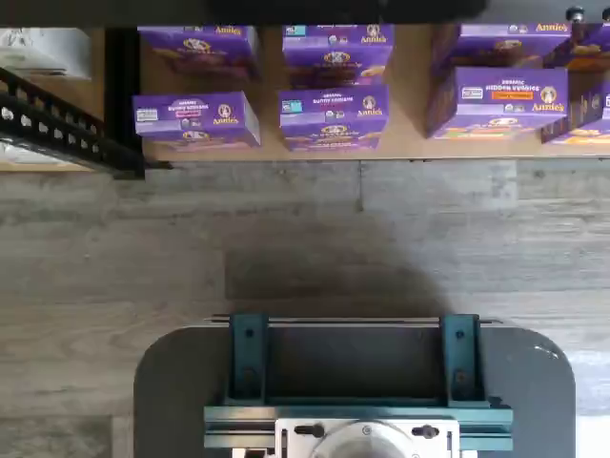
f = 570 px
nearest to cam (pixel [93, 309]|pixel [128, 103]) - pixel [128, 103]
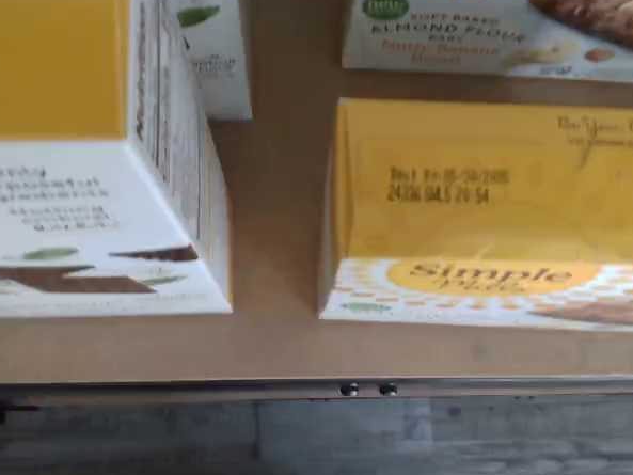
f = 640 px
nearest to cam (pixel [209, 337]|pixel [395, 444]) - pixel [209, 337]
